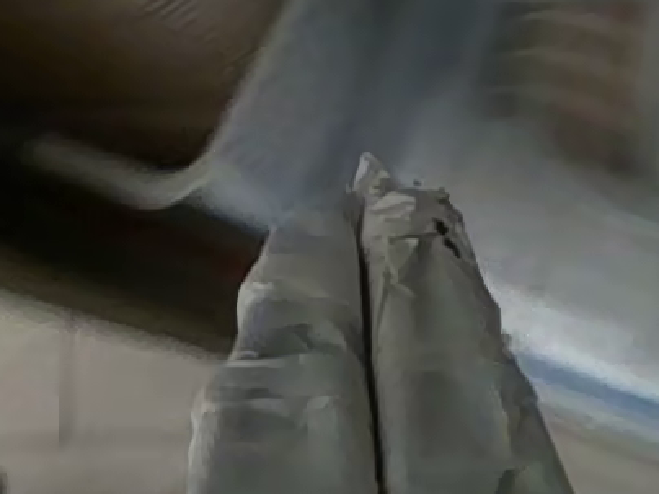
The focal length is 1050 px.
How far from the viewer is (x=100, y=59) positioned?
1.514ft

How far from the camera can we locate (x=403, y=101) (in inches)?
16.53

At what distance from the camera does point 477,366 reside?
10.2 cm

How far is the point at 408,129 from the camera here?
0.42 metres

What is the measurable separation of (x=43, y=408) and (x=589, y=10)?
507 mm

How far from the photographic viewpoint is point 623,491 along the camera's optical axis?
0.64 m

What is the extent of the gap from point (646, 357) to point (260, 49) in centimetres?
21.5

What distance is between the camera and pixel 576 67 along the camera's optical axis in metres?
0.42

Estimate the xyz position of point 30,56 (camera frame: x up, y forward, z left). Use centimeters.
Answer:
(8.7, 47.4, 13.8)

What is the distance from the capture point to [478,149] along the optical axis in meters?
0.41

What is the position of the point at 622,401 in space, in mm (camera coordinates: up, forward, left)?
(-54, 366, -100)

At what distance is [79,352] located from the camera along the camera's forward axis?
77.0 cm

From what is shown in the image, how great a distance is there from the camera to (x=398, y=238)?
4.68 inches

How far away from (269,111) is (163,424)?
0.33 m

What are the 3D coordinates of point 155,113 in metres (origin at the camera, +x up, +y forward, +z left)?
(0.061, 0.479, 0.080)

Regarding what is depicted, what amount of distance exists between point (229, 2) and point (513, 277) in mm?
174
